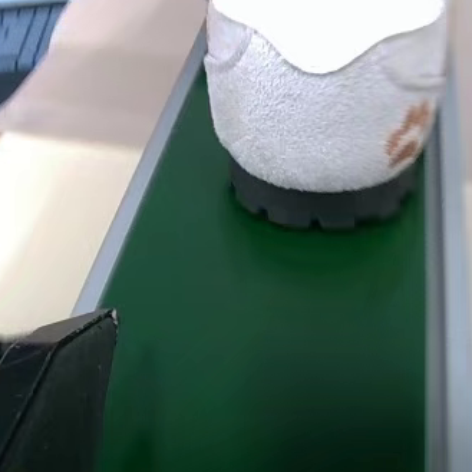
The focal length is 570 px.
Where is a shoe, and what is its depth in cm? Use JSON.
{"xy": [327, 56], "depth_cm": 12.2}
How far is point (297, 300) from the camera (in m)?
0.14
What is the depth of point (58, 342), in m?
0.08
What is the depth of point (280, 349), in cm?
12.9
